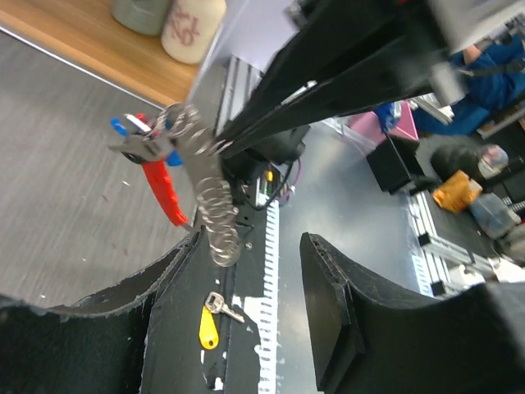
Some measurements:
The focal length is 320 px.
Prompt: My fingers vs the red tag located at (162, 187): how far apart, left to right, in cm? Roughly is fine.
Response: 8 left

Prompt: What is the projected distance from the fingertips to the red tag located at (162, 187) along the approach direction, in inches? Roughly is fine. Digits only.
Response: 4

